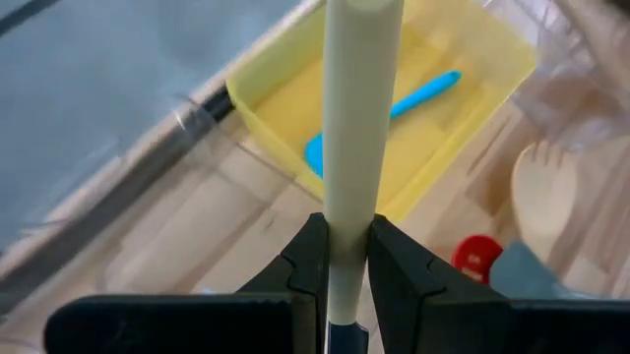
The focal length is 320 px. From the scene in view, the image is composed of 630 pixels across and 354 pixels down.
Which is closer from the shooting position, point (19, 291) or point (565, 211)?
point (19, 291)

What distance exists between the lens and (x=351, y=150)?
85 millimetres

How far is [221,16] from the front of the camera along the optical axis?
0.358 m

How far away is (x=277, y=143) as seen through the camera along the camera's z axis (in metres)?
0.281

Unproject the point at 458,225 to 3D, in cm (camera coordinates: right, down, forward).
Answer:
(13.9, 4.5, 31.5)

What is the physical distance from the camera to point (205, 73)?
32.8 centimetres

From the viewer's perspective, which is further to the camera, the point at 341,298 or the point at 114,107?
the point at 114,107

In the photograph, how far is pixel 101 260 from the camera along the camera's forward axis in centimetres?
26.8

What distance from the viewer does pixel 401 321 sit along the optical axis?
0.070m

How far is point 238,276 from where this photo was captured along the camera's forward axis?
0.277 metres

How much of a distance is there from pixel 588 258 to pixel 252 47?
0.411m

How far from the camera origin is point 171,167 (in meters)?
0.297

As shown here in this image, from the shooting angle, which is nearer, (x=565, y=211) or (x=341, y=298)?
(x=341, y=298)

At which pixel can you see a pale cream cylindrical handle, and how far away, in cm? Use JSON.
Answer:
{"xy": [356, 117], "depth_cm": 8.0}

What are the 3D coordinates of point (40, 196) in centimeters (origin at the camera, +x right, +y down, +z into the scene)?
(-24.1, 1.4, 27.5)

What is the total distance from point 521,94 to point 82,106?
47.2 cm

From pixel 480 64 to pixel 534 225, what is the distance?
18.7 centimetres

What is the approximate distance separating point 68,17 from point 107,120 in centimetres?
14.1
